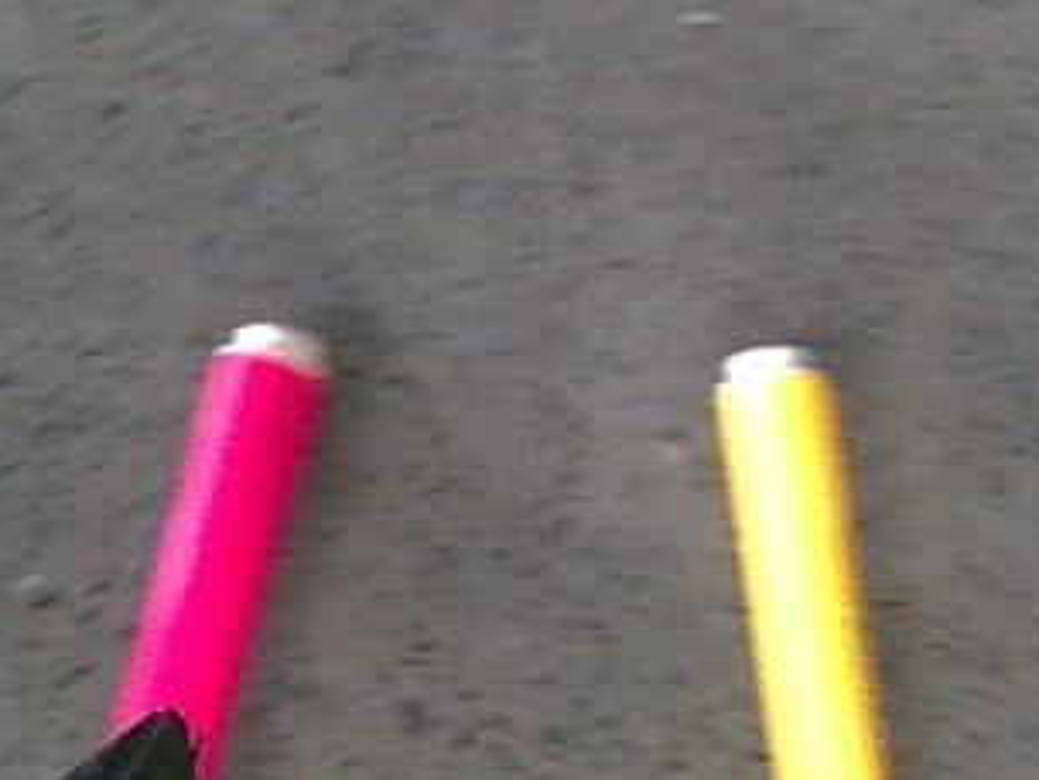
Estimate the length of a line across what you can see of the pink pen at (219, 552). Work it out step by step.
Real size ≈ 1.6 cm
Edges: (163, 537), (272, 568)
Size in pixels = √((272 - 163)² + (568 - 537)²) = 113 px
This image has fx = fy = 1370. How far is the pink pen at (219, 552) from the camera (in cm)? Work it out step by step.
Distance = focal length · real size / size in pixels = 1370 · 1.6 / 113 = 19.4 cm
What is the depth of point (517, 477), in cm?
21.0
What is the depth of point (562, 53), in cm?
22.5
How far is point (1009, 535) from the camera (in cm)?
21.0
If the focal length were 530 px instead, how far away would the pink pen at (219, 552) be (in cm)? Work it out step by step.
Distance = focal length · real size / size in pixels = 530 · 1.6 / 113 = 7.5 cm
